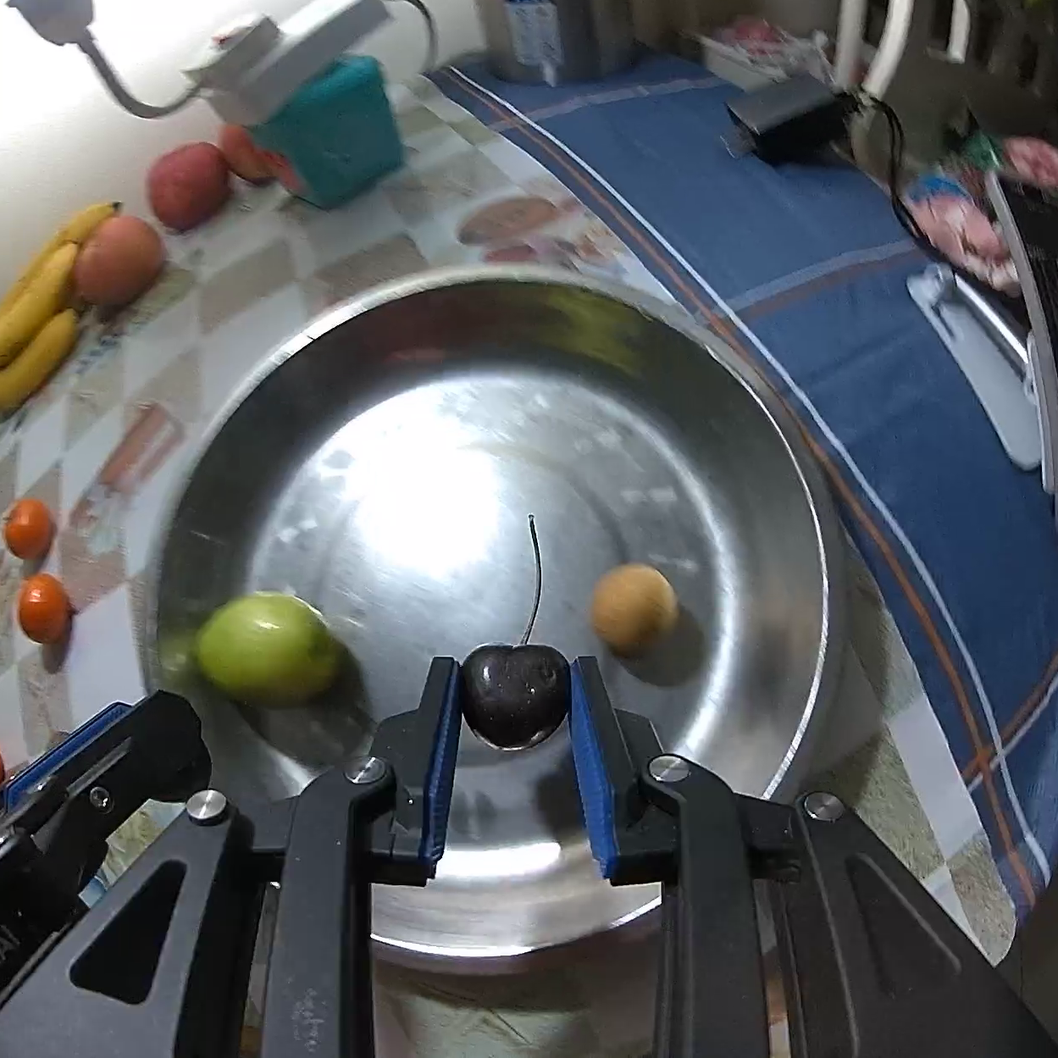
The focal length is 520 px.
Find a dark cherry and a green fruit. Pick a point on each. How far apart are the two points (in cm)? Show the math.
Dark cherry: pixel (517, 689), depth: about 11.2 cm
Green fruit: pixel (268, 650), depth: about 14.4 cm
Offset in the image plane: about 7.5 cm
Depth offset = 14.4 - 11.2 = 3.2 cm
Total distance = sqrt(offset in the image plane^2 + depth offset^2) = sqrt(7.5^2 + 3.2^2) = 8.2 cm
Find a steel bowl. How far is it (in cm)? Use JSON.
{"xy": [372, 479], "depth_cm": 19.6}
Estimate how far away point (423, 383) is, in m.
0.201
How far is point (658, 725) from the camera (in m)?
0.149
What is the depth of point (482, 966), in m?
0.106
